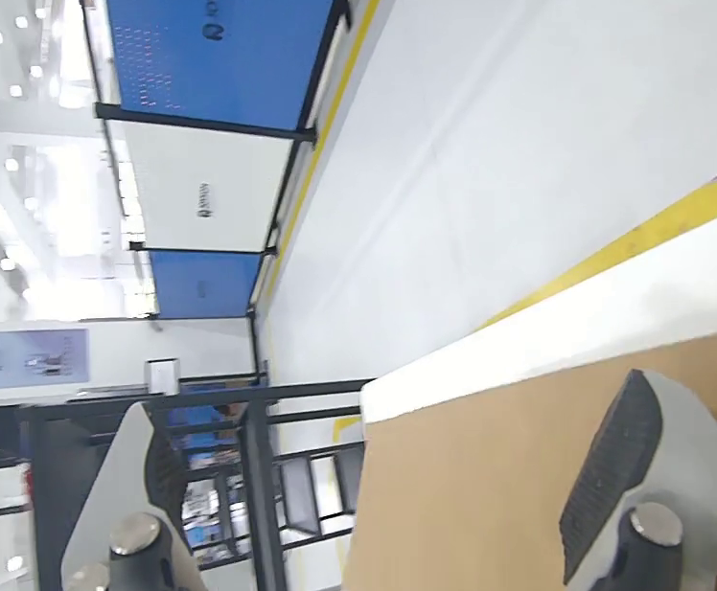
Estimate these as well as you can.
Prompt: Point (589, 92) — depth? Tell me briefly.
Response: Point (589, 92) lies at roughly 104.4 cm from the camera.

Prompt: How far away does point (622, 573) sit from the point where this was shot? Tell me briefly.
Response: Seen from the camera, point (622, 573) lies at a depth of 5.9 cm.

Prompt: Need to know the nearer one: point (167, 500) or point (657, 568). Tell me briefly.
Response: Weighing point (167, 500) against point (657, 568) for camera distance, the nearer is point (657, 568).

